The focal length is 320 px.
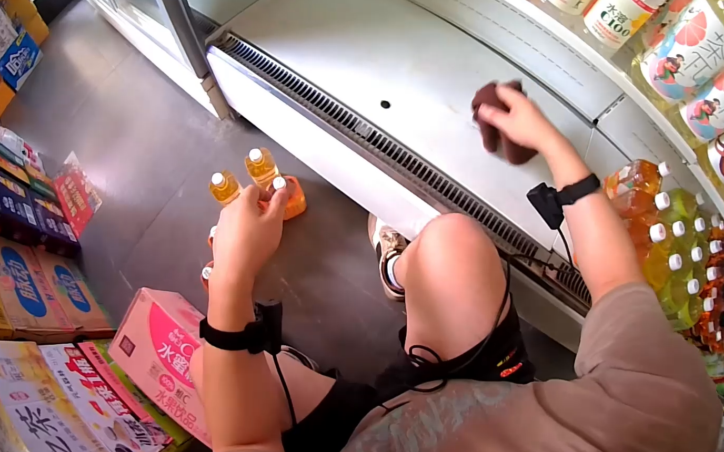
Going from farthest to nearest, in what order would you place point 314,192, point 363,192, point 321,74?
point 314,192
point 363,192
point 321,74

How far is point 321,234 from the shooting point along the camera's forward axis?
3.090 ft

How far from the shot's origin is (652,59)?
0.720 feet

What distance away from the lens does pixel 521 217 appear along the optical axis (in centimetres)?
61.0

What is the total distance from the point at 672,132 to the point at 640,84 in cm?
7.8

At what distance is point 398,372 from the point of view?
53.2 centimetres

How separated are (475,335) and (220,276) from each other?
35.4cm

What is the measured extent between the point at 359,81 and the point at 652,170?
2.312 feet

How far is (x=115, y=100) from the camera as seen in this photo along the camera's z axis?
3.298 feet

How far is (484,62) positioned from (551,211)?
1.601 ft

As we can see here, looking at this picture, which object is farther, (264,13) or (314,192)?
(314,192)

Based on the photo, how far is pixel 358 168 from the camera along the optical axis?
2.819ft

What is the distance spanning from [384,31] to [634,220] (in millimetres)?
727

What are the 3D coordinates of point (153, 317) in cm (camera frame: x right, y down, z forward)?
(-51.4, 24.0, 65.6)

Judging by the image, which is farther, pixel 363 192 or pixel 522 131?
pixel 363 192

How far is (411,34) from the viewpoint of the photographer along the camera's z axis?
709 millimetres

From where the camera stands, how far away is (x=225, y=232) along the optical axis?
0.343m

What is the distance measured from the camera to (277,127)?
2.952 feet

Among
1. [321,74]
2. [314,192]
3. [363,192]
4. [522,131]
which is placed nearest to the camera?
[522,131]

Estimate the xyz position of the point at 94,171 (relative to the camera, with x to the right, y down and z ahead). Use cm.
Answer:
(-109.6, -17.6, 96.8)

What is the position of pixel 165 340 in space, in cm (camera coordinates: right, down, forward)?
(-47.5, 28.9, 64.6)

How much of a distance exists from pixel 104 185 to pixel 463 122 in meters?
1.262

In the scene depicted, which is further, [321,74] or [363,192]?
[363,192]
